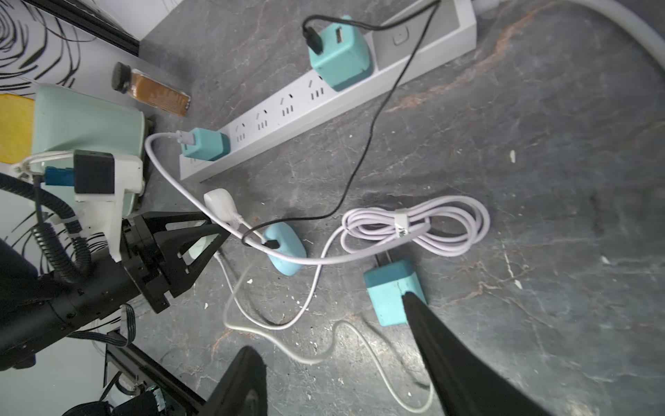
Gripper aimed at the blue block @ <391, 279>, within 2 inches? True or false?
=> False.
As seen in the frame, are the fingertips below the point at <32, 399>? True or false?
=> False.
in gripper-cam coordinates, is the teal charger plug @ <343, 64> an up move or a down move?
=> Up.
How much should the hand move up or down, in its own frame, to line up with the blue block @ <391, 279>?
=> Down 2.2 inches.
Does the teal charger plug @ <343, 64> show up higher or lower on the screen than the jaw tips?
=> Higher.
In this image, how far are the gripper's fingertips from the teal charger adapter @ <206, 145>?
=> 12.2 inches.
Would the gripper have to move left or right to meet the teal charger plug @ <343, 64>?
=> Right.
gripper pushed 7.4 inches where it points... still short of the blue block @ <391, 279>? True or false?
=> False.
